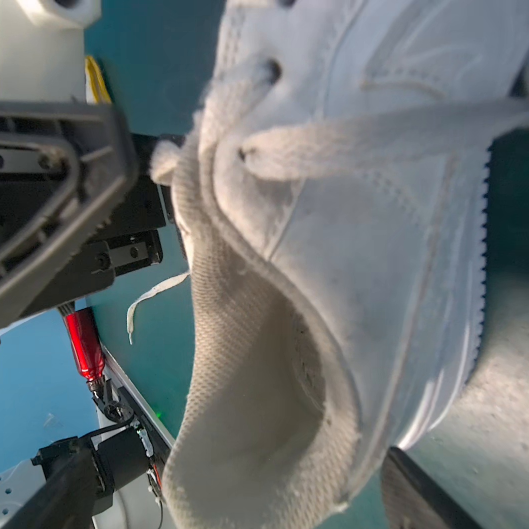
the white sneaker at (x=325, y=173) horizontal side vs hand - right
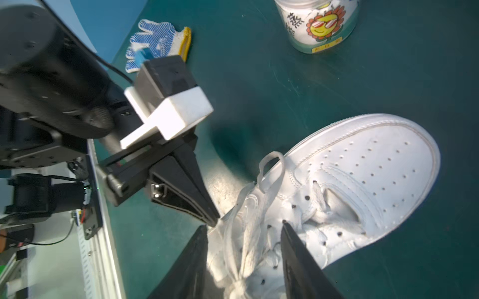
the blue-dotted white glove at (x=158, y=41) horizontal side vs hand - left
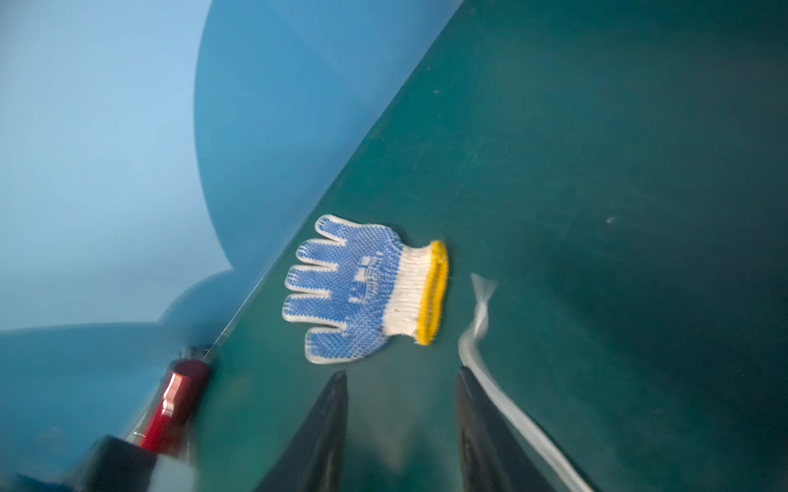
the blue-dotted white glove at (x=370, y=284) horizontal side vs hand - left
